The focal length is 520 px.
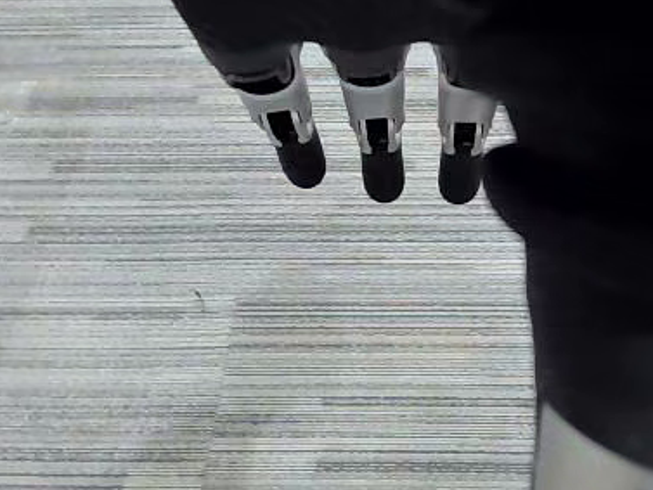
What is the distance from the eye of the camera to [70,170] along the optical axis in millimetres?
770

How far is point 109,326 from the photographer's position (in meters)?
0.64

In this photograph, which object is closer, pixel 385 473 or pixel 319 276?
pixel 385 473

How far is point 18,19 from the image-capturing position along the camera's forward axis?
94.6 cm

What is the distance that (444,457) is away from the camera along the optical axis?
0.52 metres

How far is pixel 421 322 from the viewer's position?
59.6cm

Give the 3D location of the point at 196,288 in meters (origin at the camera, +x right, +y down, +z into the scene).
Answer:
(-0.153, 0.053, 0.654)

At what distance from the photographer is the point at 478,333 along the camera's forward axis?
0.58m

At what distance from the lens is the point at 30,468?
1.901 ft

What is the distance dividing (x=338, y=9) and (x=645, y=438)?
0.07 m

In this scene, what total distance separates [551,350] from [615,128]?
1.29 inches

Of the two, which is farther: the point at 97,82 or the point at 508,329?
the point at 97,82

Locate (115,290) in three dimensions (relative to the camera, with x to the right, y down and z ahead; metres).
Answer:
(-0.250, 0.056, 0.667)

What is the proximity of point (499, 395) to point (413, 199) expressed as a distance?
276 millimetres

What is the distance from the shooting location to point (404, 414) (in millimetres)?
547

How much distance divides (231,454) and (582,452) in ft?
1.75

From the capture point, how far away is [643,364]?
0.06m

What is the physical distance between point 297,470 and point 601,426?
514 millimetres

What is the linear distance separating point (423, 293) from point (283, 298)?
16.8 cm

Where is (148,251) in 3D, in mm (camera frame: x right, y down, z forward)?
(-218, 10, 687)

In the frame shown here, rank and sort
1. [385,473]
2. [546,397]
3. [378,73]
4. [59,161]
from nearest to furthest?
[546,397] < [378,73] < [385,473] < [59,161]

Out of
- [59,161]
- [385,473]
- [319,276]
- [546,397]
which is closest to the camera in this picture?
[546,397]

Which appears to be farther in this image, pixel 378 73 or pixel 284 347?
pixel 284 347
